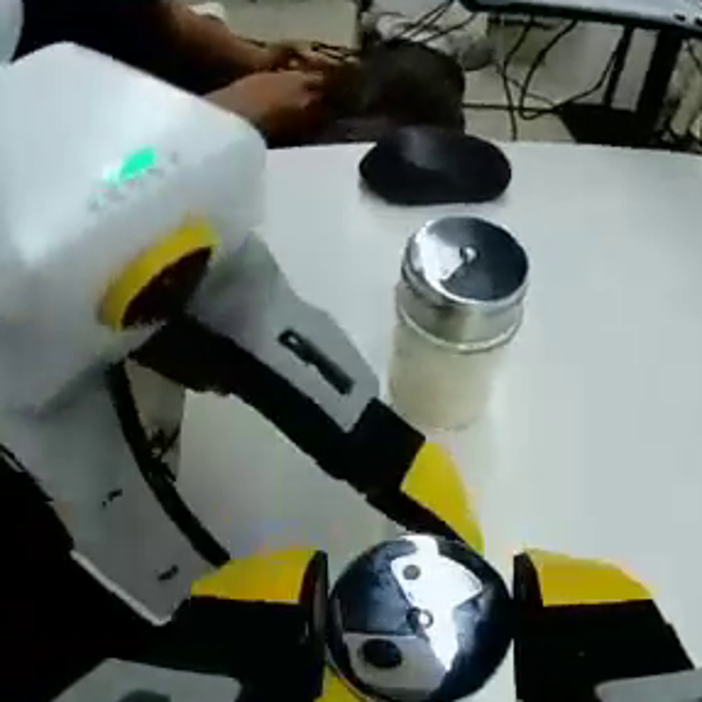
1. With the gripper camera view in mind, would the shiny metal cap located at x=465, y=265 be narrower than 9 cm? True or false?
true
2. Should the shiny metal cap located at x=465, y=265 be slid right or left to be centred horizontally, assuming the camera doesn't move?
left
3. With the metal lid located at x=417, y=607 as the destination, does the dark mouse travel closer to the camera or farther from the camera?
closer
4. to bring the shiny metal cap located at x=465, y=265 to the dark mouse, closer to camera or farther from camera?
farther
